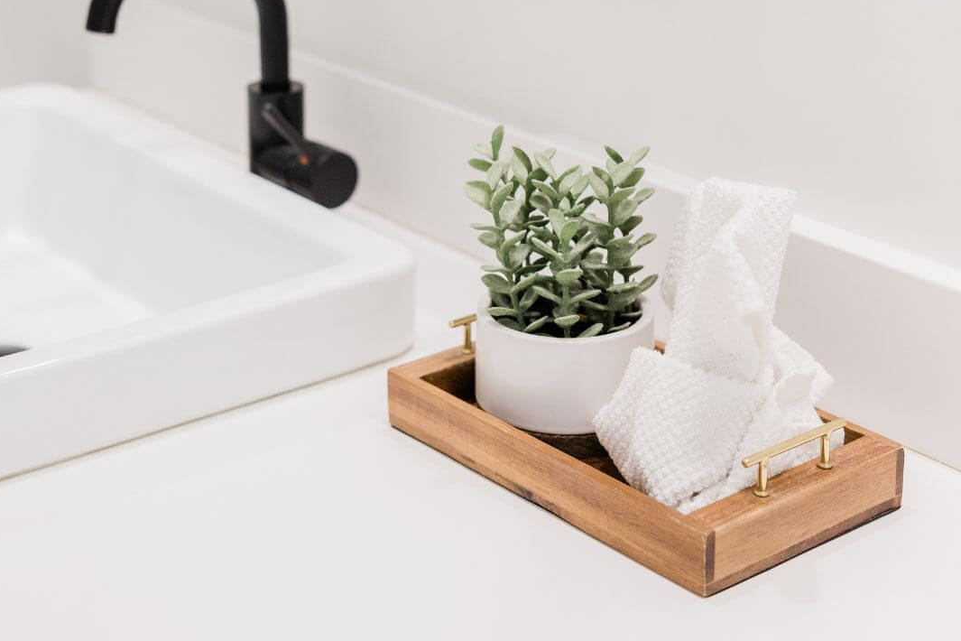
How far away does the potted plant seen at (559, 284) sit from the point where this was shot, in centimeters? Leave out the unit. 124.7
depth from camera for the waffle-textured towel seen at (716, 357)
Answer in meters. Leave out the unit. 1.159
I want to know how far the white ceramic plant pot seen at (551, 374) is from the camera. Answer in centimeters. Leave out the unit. 124.0
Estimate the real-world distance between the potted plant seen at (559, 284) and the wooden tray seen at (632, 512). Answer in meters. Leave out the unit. 0.162
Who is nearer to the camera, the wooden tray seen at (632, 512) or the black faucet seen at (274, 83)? wooden tray
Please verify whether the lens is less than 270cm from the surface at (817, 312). yes
